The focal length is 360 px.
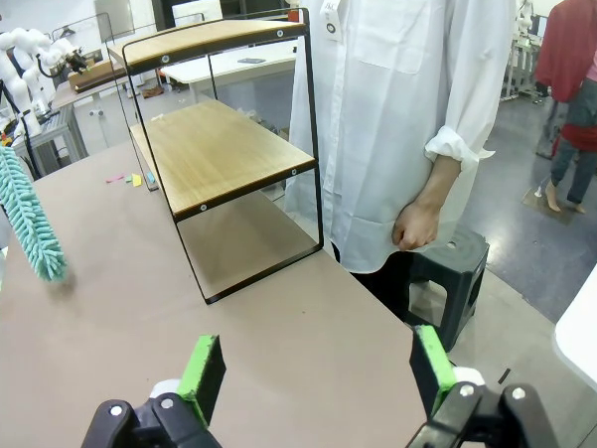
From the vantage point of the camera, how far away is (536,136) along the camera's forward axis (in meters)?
2.796

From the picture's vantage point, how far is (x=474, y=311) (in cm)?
138.0

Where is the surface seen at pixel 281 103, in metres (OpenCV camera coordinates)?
(-0.170, -1.201, 3.446)

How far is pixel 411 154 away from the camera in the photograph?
601mm

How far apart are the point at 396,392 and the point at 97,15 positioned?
20.340ft

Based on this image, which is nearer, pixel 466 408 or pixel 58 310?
pixel 466 408

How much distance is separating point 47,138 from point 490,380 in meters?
2.683

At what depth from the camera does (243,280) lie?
53.5 centimetres

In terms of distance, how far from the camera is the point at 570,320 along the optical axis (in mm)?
401

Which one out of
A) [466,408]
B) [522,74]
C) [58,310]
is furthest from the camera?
[522,74]

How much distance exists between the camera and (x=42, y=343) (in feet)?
1.468

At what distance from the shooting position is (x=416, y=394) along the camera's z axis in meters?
0.361

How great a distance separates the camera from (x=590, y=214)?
1.825 metres

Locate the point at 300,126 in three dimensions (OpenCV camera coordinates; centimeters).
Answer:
(0.4, -22.4, 80.5)

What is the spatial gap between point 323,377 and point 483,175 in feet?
7.648

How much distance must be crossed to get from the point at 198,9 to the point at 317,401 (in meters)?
5.473

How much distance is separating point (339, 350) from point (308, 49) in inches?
14.36

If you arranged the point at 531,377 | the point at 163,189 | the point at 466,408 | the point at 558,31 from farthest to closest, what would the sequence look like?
the point at 558,31
the point at 531,377
the point at 163,189
the point at 466,408

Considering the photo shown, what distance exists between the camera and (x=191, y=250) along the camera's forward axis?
0.600 metres

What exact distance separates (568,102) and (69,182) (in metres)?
2.425

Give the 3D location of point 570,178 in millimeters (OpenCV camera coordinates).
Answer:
(2071, -368, 2163)

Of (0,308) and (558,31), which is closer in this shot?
(0,308)

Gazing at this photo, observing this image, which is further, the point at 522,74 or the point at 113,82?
the point at 522,74
